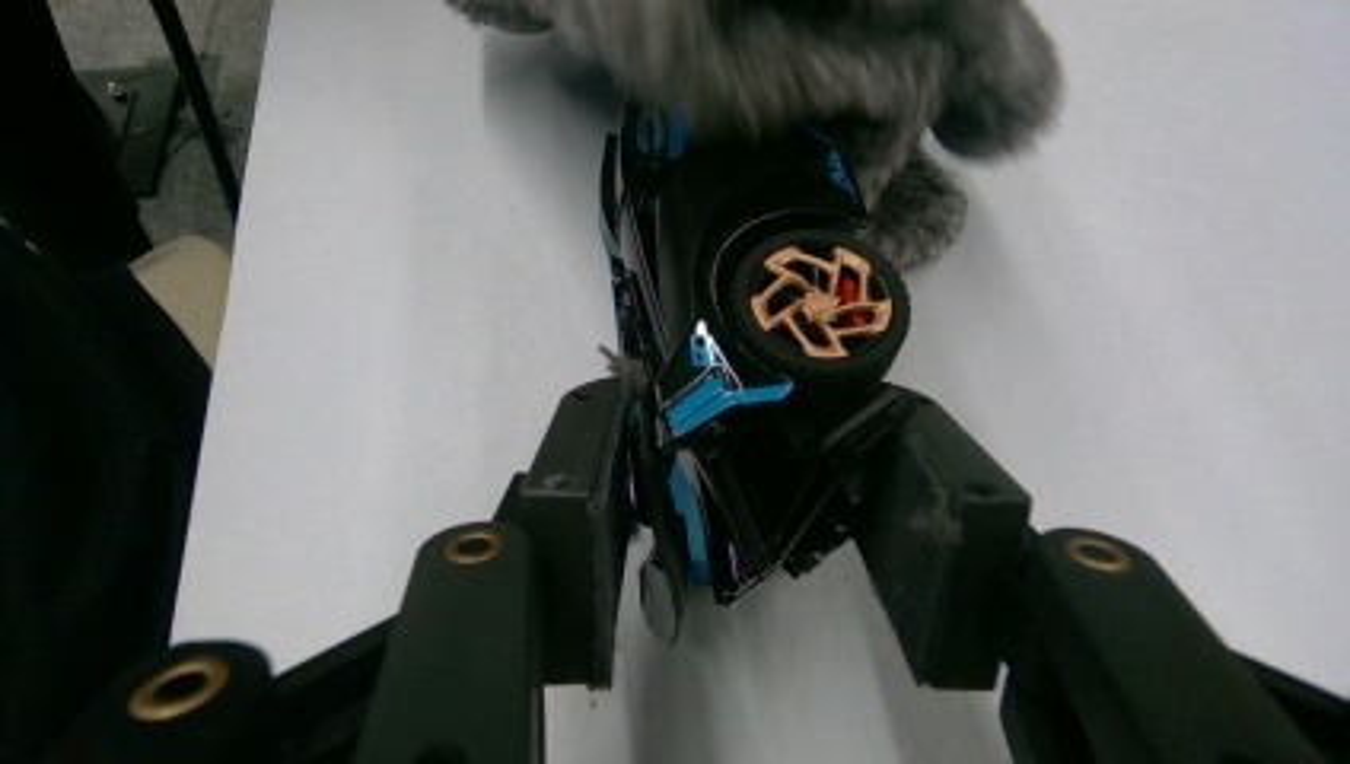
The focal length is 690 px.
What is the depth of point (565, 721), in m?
0.118
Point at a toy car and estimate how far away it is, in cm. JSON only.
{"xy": [762, 304], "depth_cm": 8.0}
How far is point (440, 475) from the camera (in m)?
0.140
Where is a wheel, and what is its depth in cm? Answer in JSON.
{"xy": [813, 300], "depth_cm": 8.0}
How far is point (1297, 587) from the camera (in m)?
0.135
